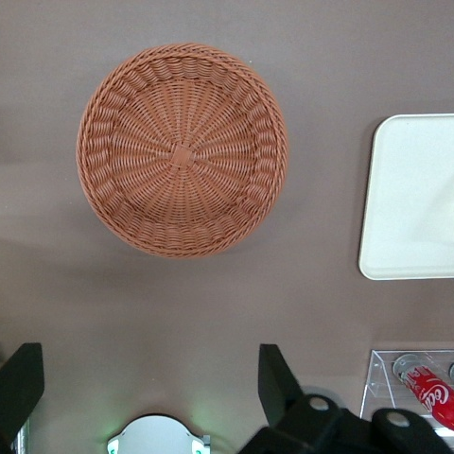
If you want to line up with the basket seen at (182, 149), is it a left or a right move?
Right, as far as I can tell.

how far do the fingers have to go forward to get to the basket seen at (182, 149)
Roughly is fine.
0.41 metres ahead.

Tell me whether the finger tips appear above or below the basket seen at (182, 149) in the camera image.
The finger tips appear below the basket seen at (182, 149) in the camera image.

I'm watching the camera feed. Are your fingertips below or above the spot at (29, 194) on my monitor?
In the frame, the fingertips are below the spot at (29, 194).

